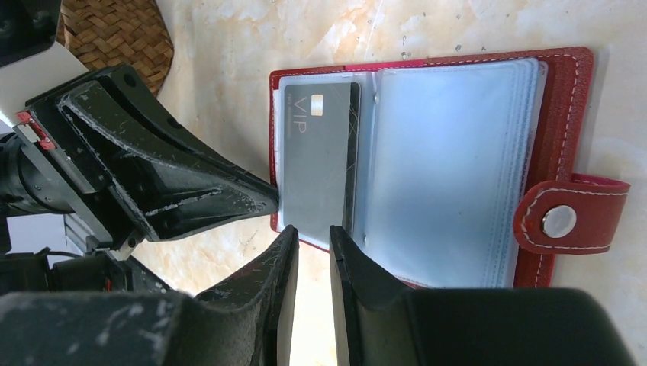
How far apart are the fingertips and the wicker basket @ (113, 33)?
24.5 cm

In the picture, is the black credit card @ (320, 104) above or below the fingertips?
above

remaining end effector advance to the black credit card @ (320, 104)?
6.4 cm

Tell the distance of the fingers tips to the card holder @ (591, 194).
10.1 cm

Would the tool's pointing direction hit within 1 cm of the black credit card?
no

